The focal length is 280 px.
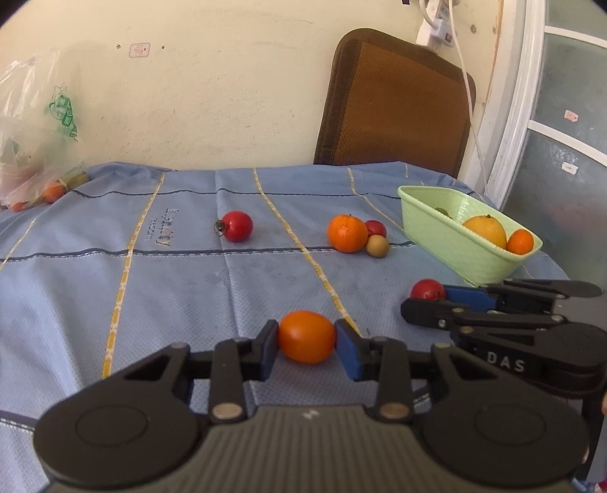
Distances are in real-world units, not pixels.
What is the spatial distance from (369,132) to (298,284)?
38.6cm

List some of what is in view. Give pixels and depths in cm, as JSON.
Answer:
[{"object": "smooth orange fruit", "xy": [307, 336], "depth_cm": 13.4}]

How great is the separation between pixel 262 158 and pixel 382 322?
377 mm

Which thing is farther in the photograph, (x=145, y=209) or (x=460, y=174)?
(x=460, y=174)

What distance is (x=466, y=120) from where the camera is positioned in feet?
1.75

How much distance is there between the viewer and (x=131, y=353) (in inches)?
5.23

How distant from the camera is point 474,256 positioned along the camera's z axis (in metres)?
0.25

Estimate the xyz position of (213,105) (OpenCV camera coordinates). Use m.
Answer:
(-0.156, -0.248, 0.383)

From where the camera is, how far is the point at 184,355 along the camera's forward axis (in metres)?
0.08

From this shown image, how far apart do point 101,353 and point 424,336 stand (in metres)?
0.21

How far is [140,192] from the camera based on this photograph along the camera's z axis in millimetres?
327

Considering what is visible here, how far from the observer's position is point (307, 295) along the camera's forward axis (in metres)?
0.21

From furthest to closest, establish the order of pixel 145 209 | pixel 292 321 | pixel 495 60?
pixel 495 60, pixel 145 209, pixel 292 321

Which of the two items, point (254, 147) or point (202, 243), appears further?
point (254, 147)

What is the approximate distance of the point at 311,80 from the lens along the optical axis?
1.336 feet

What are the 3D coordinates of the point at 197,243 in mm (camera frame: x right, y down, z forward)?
(-102, -16, 241)

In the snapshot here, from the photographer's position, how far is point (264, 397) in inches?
5.17

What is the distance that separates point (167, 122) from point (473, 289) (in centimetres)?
46.5
